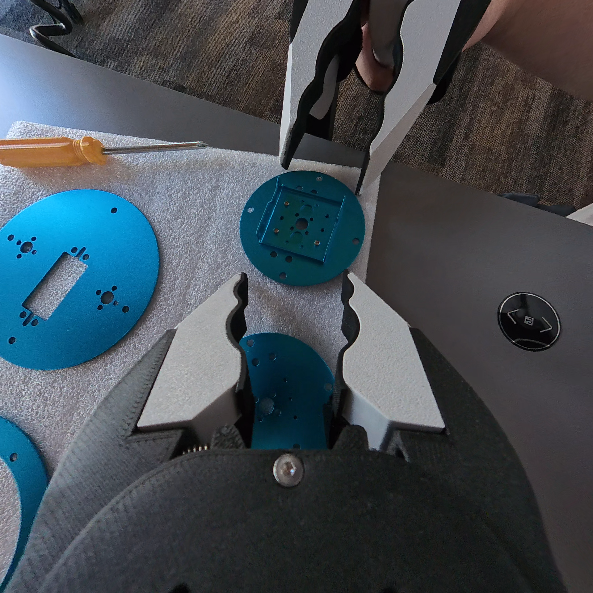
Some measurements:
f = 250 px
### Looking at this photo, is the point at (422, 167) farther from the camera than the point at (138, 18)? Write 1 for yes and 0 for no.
0

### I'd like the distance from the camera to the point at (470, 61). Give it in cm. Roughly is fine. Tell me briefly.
About 108 cm from the camera.

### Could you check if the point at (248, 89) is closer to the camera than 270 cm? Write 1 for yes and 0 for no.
1

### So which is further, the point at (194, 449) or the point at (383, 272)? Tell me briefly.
The point at (383, 272), I'd say.

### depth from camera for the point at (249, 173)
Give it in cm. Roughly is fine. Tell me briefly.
17 cm.

